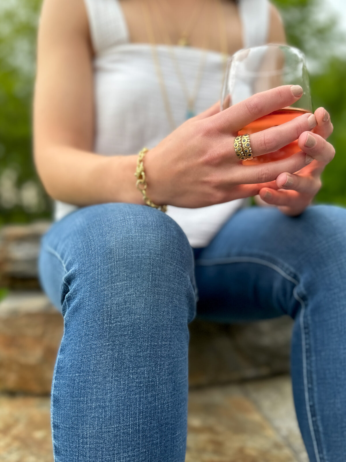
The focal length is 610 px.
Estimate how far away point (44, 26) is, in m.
0.745
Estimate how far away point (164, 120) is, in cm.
79.6
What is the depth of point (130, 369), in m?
0.493
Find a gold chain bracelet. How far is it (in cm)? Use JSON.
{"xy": [143, 181], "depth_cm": 58.1}
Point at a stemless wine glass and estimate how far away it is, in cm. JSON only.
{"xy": [264, 78], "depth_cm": 61.0}
